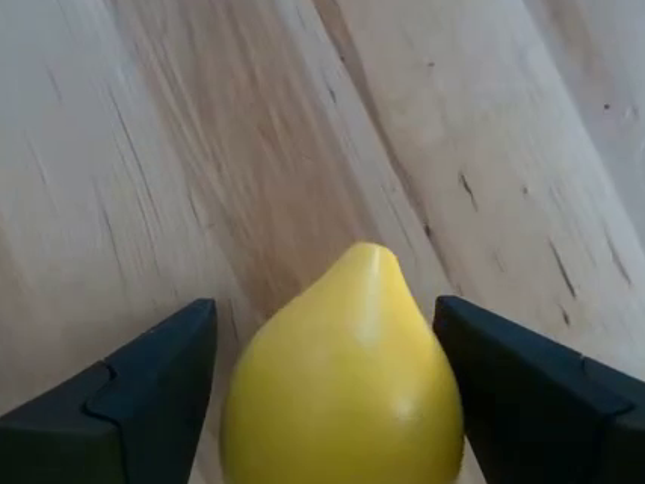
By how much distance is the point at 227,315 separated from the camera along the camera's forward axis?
0.110 meters

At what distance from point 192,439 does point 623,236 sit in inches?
4.21

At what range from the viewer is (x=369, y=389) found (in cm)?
8.1

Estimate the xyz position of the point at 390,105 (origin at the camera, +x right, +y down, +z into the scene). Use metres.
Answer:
(0.016, -0.032, 0.116)

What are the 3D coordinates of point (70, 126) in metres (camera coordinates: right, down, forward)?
(-0.058, -0.027, 0.108)

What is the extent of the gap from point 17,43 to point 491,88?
0.112 meters

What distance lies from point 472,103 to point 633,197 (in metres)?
0.045

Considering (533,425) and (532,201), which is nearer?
(533,425)

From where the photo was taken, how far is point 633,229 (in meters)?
0.121

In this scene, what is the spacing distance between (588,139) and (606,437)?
8.2cm

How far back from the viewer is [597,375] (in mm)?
72

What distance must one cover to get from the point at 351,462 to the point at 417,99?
0.080m

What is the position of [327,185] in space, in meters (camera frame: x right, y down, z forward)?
(0.001, -0.013, 0.114)

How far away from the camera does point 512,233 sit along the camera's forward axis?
11.8 cm

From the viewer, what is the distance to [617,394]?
67 mm

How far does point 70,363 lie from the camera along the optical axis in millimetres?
106

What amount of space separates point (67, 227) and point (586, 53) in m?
0.130

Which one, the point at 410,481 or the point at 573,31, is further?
the point at 573,31

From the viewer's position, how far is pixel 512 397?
80mm

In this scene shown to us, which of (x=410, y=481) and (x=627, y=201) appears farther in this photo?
(x=627, y=201)

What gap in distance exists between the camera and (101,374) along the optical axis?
68mm
